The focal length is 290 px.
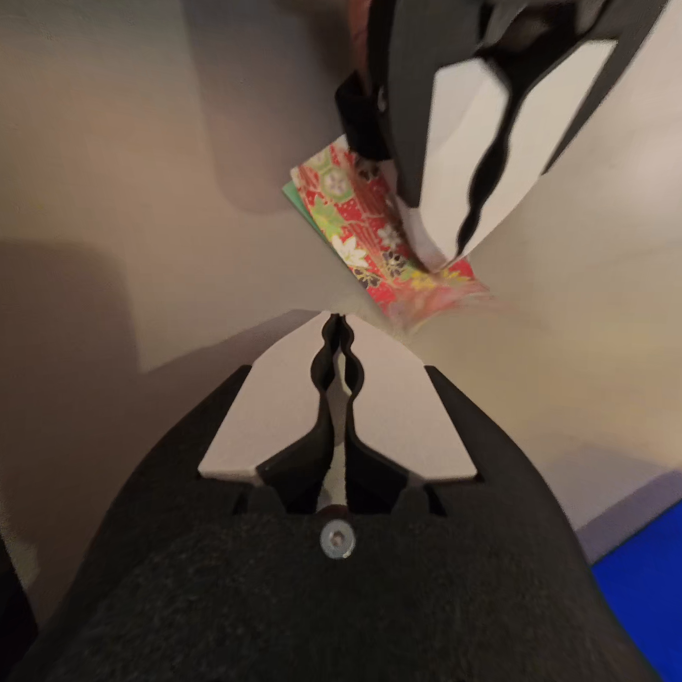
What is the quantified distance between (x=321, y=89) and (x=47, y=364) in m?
0.177

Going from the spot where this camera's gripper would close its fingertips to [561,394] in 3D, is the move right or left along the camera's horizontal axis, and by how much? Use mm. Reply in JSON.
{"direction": "right", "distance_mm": 150}

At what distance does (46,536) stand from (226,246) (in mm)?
141

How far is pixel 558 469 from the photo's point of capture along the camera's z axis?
0.193 meters

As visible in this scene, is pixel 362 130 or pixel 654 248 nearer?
pixel 362 130

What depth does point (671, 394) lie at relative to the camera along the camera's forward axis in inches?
8.85

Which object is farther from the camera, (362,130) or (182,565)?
(362,130)

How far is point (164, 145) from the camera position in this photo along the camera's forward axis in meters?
0.125

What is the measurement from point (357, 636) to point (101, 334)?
0.452 feet

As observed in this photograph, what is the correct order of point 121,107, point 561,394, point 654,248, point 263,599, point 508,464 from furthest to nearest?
point 654,248
point 561,394
point 121,107
point 508,464
point 263,599

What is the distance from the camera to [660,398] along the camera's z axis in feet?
0.726

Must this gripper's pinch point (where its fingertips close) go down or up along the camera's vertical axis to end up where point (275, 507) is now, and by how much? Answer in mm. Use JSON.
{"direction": "down", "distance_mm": 43}

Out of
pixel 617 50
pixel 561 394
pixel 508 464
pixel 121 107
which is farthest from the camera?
pixel 561 394

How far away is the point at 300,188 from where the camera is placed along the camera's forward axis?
0.142m

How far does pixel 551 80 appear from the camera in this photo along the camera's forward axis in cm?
9.0

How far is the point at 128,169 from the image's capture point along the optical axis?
0.122m

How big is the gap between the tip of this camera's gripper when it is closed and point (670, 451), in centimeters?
29.0

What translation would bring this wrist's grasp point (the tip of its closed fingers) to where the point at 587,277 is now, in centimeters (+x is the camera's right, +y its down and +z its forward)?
(17.1, -3.3, 5.5)

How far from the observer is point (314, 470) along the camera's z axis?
0.235 feet

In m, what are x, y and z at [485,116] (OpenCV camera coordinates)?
(0.046, -0.072, 0.091)

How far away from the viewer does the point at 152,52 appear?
123 millimetres

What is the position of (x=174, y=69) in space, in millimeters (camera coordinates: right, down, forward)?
(-73, -119, 126)

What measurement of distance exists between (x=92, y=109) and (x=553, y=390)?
285 millimetres

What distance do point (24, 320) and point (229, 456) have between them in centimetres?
11.5

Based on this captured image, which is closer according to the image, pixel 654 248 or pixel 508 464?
pixel 508 464

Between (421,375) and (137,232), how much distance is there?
13.1 cm

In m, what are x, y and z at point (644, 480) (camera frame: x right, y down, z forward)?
(0.230, 0.106, 0.217)
